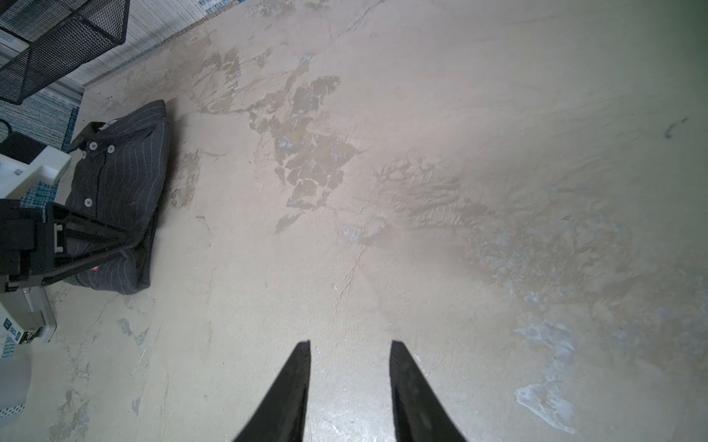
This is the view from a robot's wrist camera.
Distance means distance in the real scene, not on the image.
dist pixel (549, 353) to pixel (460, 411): 70 mm
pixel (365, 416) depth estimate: 196 mm
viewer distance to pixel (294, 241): 255 mm
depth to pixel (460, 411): 174 mm
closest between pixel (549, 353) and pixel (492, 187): pixel (549, 353)
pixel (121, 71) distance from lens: 497 mm
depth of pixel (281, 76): 311 mm
